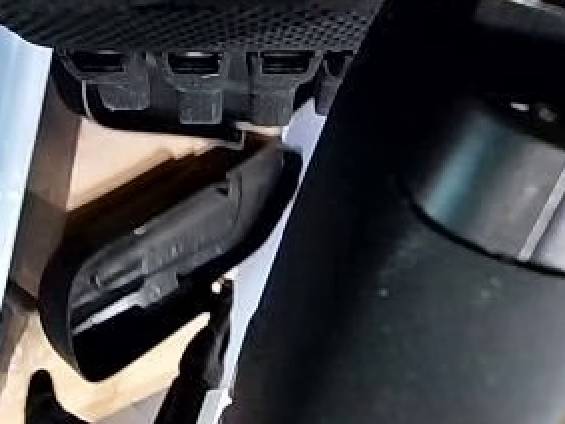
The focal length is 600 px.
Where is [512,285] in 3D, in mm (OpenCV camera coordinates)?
(22, 7, 60)

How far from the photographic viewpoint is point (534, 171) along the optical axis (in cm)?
5.3

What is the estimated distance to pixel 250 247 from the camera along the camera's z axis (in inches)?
21.29

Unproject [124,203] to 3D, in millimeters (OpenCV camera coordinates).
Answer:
(-117, -6, 440)

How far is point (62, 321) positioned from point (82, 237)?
5.7 centimetres

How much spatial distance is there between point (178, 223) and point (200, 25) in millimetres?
391

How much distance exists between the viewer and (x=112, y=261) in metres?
0.419

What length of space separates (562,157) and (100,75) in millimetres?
99

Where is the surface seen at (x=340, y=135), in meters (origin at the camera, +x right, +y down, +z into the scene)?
(0.006, -0.008, 0.065)

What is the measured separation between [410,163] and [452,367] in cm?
2.3

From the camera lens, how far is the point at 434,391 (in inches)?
2.68

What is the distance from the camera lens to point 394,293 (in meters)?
0.063

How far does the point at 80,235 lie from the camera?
1.359ft

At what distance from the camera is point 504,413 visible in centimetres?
6.8

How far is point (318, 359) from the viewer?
7.2 cm

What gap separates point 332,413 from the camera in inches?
2.90

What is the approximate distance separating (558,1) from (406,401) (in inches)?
1.74
